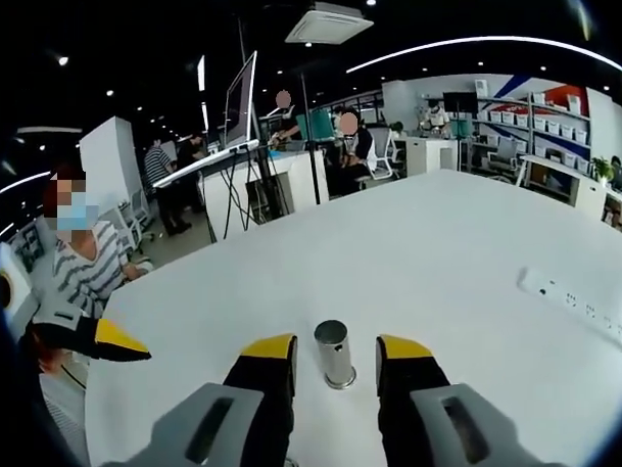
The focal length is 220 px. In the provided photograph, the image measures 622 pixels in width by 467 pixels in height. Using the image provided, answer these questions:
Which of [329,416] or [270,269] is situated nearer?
[329,416]

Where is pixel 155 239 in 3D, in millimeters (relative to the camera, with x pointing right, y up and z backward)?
(-2552, -69, -2894)

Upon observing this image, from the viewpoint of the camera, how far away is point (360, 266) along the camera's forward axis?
0.28 meters

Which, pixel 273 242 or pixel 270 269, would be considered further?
pixel 273 242

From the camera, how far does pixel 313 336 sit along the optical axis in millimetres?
190

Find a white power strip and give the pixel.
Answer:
[583,304]

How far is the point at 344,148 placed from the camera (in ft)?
7.46

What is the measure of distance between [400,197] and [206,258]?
0.45 meters

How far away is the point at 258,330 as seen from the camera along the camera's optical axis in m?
0.21

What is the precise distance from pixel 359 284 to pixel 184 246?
8.831 ft

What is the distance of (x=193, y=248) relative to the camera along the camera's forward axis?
228.4 cm

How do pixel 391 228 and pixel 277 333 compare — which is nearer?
pixel 277 333

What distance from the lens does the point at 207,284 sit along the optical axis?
29.5cm

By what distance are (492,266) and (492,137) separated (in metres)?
5.17

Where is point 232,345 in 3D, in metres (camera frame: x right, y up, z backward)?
(-0.082, -0.113, -0.189)

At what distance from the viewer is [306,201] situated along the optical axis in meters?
2.07

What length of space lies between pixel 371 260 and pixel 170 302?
305mm

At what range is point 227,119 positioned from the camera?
66.6cm
